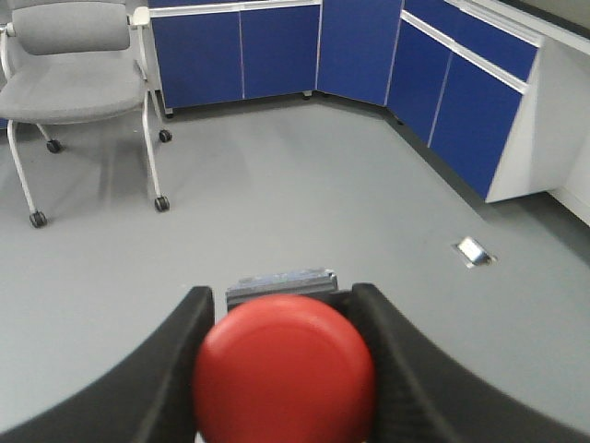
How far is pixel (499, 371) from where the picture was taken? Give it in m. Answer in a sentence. From the lens, pixel (499, 371) is about 1.24 meters away.
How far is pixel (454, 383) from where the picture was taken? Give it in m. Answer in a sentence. From the lens, pixel (454, 383) is about 0.07 meters away.
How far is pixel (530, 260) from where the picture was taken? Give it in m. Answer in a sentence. From the lens, pixel (530, 260) is about 1.55 meters away.
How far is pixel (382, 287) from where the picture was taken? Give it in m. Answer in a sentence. From the lens, pixel (382, 287) is about 1.46 meters away.
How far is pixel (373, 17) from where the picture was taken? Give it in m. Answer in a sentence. From the lens, pixel (373, 17) is about 2.05 meters away.
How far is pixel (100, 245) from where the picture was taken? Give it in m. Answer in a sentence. From the lens, pixel (100, 245) is about 1.57 meters away.
